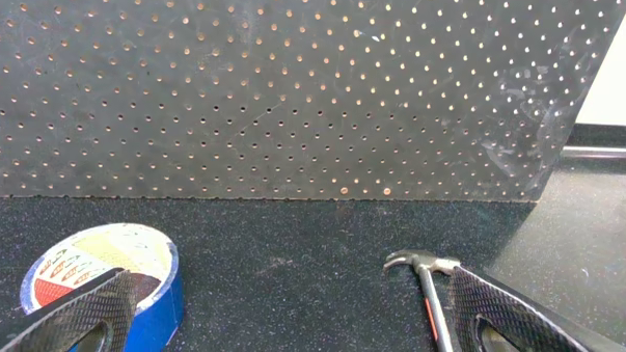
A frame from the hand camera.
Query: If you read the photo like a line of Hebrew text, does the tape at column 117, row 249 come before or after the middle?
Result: After.
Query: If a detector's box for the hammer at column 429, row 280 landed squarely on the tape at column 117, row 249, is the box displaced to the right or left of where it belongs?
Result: Left.
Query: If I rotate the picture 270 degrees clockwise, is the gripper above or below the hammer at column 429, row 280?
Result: Below.
